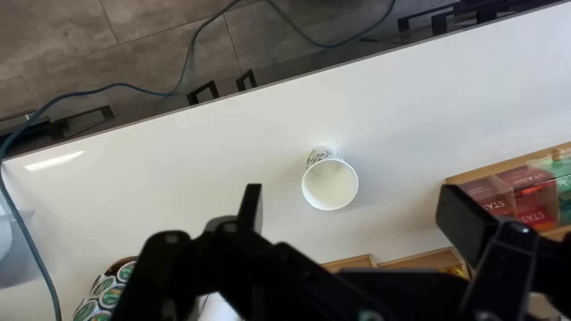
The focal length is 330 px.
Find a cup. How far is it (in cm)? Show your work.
Pixel: (330, 179)
Opposite edges: (307, 200), (345, 162)
Size in the image = √((345 - 307)² + (200 - 162)²) = 54 px
Real size ≈ 8.9 cm
Depth = focal length · real size / size in the image = 330 · 8.9 / 54 = 54.4 cm
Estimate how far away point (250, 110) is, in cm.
58.2
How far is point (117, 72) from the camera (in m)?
1.545
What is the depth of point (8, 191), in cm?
65.2
